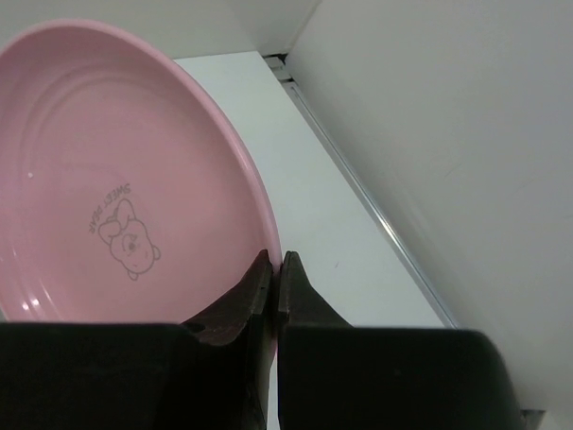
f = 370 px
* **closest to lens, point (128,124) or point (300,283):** point (300,283)
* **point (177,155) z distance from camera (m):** 0.163
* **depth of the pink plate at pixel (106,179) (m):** 0.182
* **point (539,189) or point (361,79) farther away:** point (361,79)
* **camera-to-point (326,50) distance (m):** 0.636
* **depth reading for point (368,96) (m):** 0.608
